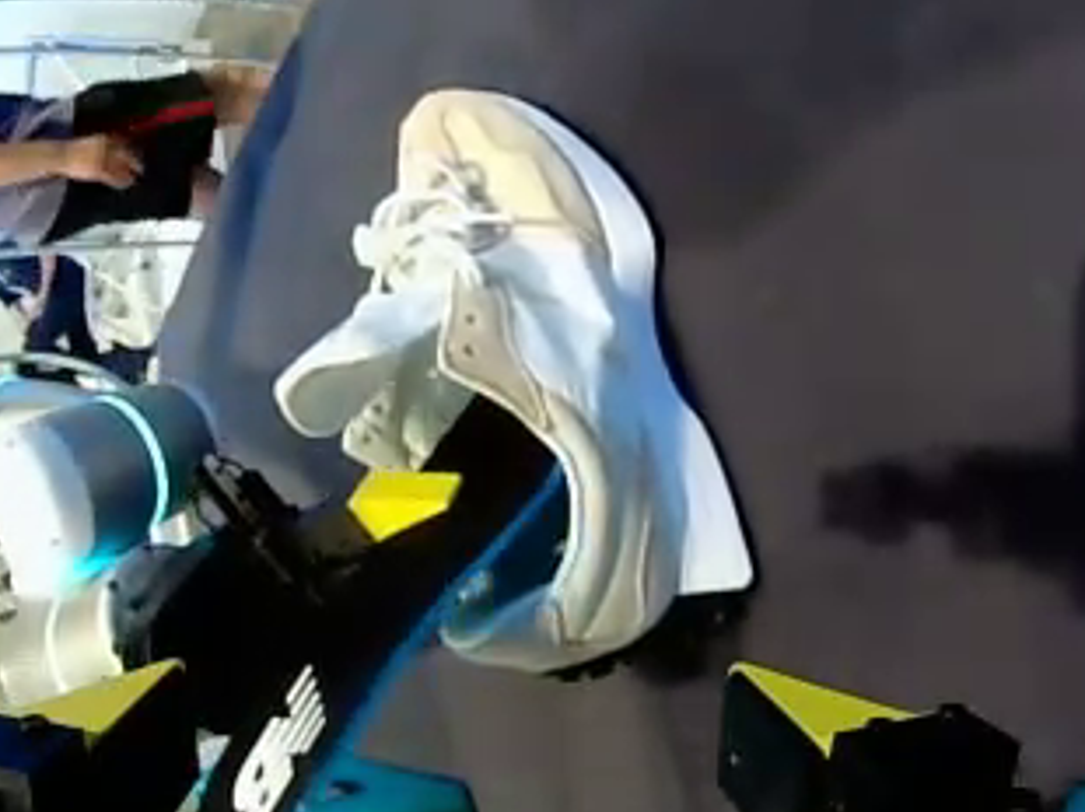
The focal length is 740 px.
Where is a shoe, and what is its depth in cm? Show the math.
Location: (509, 250)
Opposite edges: (357, 458), (652, 306)
Span in pixels = √((652 − 357)² + (458 − 306)²) = 332 px
Real span ≈ 14.2 cm
Depth = focal length × real span ÷ span in pixels = 740 × 14.2 ÷ 332 = 31.7 cm
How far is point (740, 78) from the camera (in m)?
0.266
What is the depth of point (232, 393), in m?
0.826
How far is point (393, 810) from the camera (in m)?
0.465
